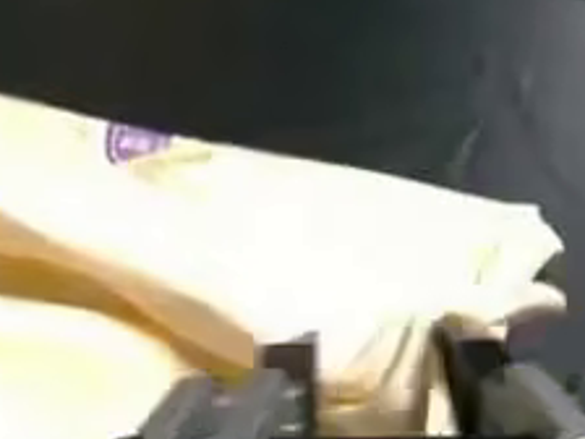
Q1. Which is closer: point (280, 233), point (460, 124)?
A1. Point (280, 233)

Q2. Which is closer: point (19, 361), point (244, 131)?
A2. Point (19, 361)

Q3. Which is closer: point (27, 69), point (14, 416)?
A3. Point (14, 416)

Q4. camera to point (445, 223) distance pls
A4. ~29.4 cm

